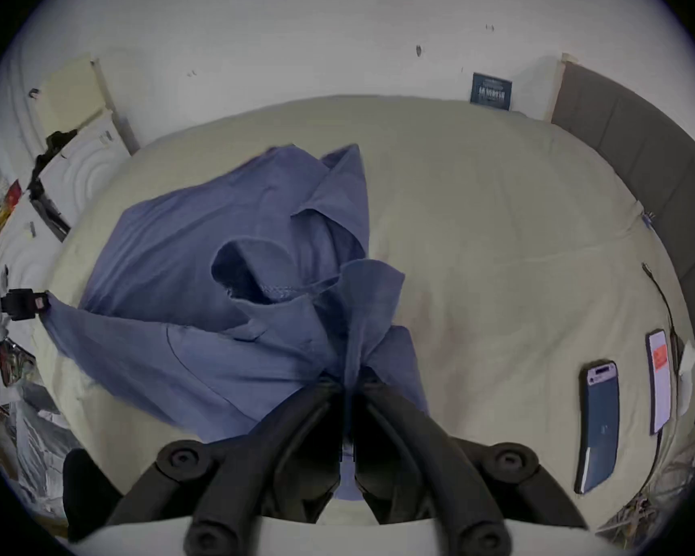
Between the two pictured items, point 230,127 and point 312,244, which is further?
point 230,127

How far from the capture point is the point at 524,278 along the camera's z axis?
0.681ft

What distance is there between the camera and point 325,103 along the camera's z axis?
611 millimetres

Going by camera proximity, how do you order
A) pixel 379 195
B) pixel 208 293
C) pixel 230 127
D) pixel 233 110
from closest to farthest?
pixel 208 293, pixel 379 195, pixel 230 127, pixel 233 110

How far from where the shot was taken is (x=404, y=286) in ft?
0.73

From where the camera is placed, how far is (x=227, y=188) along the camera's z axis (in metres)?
0.33

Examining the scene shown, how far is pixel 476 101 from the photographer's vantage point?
0.63 meters

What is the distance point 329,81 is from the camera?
26.32 inches

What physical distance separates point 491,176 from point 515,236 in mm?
134

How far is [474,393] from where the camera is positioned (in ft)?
0.53

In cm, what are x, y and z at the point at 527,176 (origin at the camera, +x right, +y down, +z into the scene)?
(32.4, -17.9, 30.0)

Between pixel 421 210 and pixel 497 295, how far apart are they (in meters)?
0.14

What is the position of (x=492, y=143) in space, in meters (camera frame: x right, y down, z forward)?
(0.314, -0.287, 0.372)

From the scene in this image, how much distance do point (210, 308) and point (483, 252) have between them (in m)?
0.31

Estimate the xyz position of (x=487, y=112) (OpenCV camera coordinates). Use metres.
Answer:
(0.454, -0.530, 0.519)

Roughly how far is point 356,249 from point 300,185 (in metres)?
0.12

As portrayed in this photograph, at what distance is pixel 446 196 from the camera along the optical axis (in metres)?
0.28

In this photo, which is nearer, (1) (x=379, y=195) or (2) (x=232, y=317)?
(2) (x=232, y=317)

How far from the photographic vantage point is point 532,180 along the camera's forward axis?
0.29 m

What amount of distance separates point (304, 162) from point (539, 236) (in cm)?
33.5

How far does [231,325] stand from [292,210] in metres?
0.15

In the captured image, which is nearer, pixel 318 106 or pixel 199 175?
pixel 199 175

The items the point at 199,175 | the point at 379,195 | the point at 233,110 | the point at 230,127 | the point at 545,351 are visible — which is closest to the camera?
the point at 545,351
